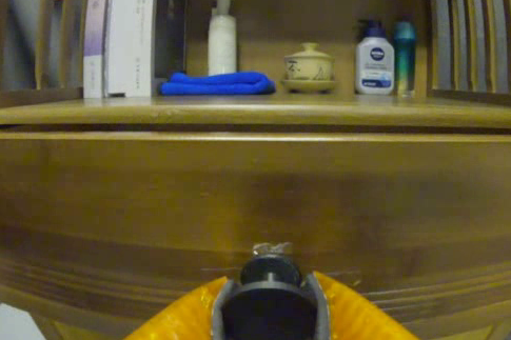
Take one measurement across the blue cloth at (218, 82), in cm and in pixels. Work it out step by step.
Physical size ≈ 14.2 cm
Edges: (161, 84), (273, 82)
Size in the image = √((273 − 161)² + (84 − 82)²) = 112 px
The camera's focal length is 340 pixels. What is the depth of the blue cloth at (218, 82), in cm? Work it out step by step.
Distance = focal length × physical size ÷ size in the image = 340 × 14.2 ÷ 112 = 43.1 cm
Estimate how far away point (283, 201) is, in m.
0.14
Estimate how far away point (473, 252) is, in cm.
14.2
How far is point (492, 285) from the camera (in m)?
0.14
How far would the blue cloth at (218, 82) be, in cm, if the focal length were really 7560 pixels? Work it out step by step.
Distance = focal length × physical size ÷ size in the image = 7560 × 14.2 ÷ 112 = 958.5 cm
